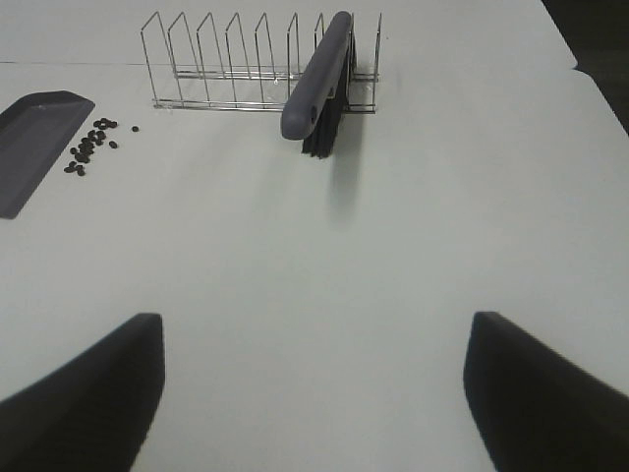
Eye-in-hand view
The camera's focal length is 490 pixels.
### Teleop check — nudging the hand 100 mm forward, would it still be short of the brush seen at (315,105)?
Yes

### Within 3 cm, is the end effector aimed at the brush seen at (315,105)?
Yes

